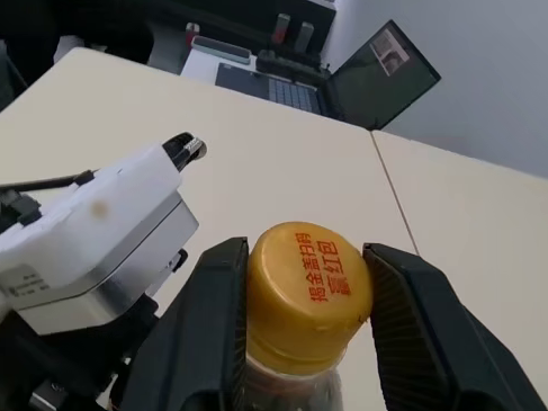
- Does pixel (65,301) fall at a range of less than 5 cm from the camera?
- no
- Okay, pixel (194,64) versus pixel (230,362): which one's closer to the camera?
- pixel (230,362)
- At what distance from the camera does pixel (91,258) appear? In cm, please.
- ~10 cm
- Depth order question: does pixel (350,316) come after pixel (334,399) going away from the camera?
- no
- From where this photo was taken, how far away is pixel (237,292)? In cm, please.
- ~7 cm
- How far is pixel (230,362) located from pixel (91,258)? In cm, please.
- ~6 cm
